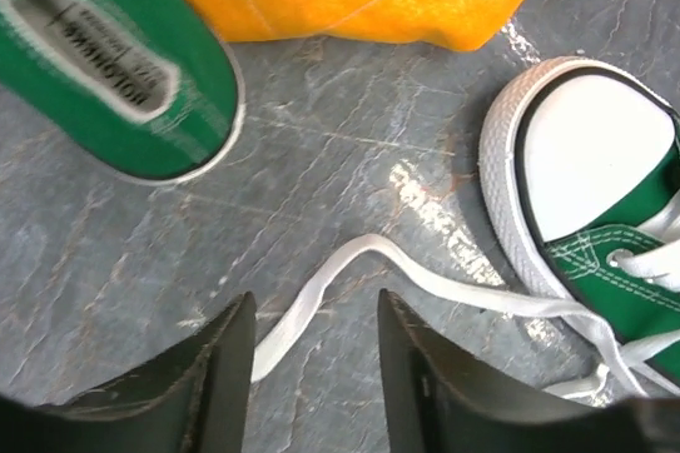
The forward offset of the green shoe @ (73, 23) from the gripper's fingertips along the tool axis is 0.068 metres.
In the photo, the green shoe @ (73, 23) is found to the left of the gripper.
